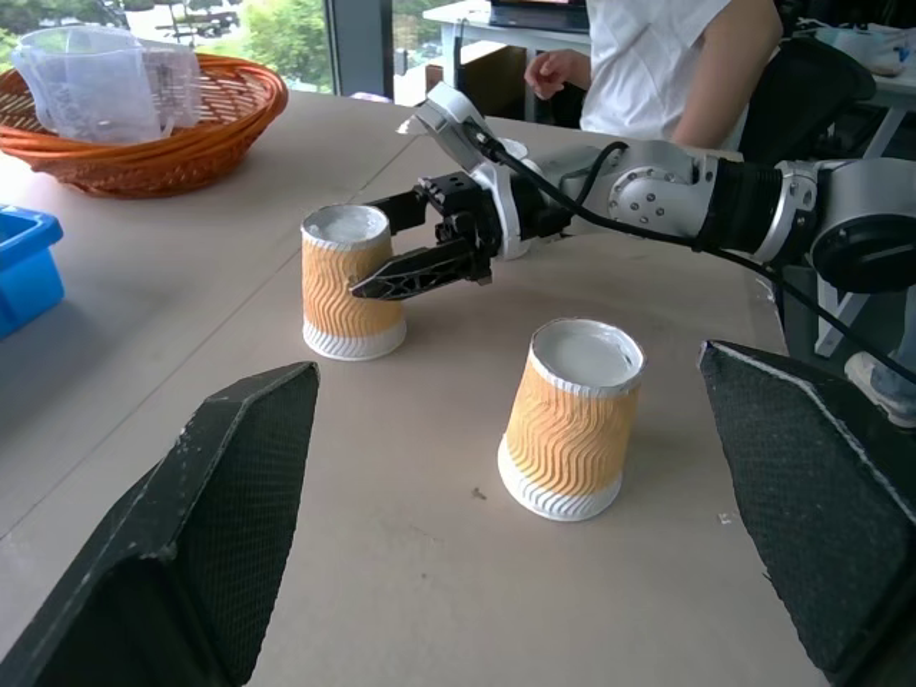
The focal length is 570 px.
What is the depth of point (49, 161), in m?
0.503
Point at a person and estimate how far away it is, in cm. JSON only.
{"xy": [653, 56], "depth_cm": 87.0}
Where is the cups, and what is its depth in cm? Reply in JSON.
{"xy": [567, 417], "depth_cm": 26.2}
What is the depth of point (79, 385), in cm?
34.9
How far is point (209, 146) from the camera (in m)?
0.537
